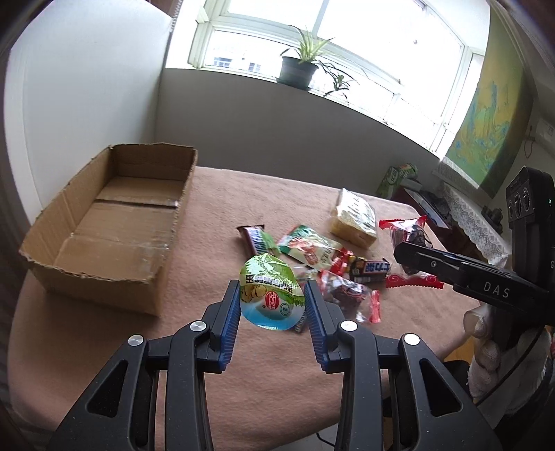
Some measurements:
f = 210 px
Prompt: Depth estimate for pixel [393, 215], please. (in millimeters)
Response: 473 mm

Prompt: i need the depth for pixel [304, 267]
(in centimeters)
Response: 26.7 cm

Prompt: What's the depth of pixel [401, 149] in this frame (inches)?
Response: 35.2 in

